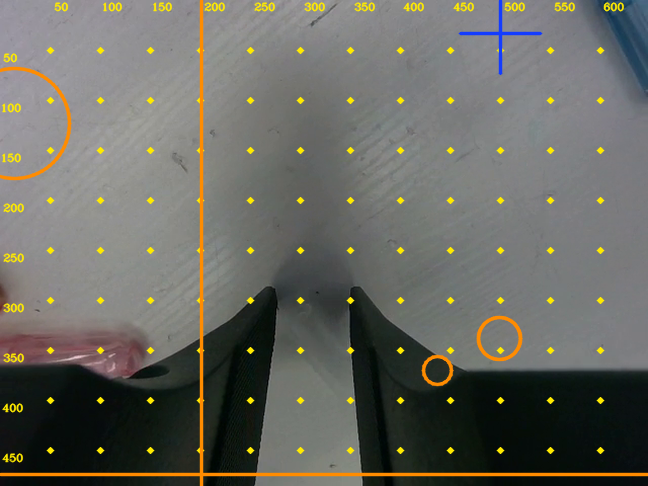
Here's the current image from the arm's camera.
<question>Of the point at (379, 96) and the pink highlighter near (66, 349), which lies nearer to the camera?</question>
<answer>the point at (379, 96)</answer>
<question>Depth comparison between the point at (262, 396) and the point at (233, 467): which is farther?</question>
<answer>the point at (262, 396)</answer>
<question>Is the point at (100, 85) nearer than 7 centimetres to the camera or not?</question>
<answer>no</answer>
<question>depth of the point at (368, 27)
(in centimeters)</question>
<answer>11.6 centimetres</answer>
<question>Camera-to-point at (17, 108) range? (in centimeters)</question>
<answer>11.8 centimetres</answer>
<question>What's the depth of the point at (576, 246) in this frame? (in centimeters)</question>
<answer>15.2 centimetres</answer>
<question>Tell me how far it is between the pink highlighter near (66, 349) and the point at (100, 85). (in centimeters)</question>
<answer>9.6 centimetres</answer>
